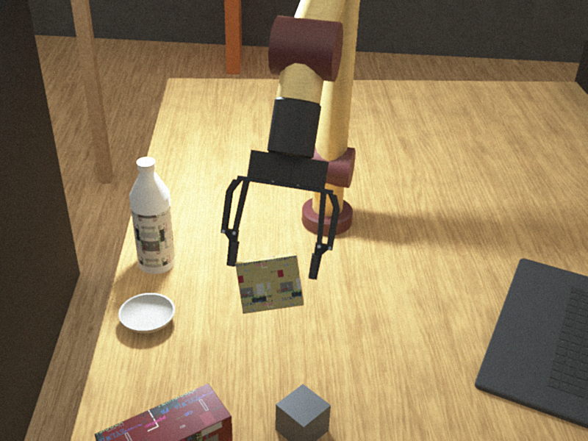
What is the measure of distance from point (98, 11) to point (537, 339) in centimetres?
363.4

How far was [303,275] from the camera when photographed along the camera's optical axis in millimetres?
1302

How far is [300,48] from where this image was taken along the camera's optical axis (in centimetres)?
91.3

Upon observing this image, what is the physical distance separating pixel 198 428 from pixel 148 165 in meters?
0.480

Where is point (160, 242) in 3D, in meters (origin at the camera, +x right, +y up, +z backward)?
(-0.238, -0.040, -1.261)

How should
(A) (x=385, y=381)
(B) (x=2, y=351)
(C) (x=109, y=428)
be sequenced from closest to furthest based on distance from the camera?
(C) (x=109, y=428), (A) (x=385, y=381), (B) (x=2, y=351)

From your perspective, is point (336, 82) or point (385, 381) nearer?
point (385, 381)

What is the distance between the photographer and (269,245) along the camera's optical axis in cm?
137.5

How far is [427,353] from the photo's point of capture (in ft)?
3.764

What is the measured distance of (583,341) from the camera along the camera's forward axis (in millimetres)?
1162

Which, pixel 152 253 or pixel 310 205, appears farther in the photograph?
pixel 310 205

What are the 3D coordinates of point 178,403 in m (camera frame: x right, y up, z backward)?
(-0.151, -0.240, -0.923)

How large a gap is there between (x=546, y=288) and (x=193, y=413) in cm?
69.9

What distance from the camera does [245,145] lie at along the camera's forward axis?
1.703 m

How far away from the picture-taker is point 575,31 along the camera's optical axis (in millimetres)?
3998

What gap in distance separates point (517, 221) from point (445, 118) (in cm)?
47.2

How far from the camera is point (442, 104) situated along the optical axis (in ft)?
6.300
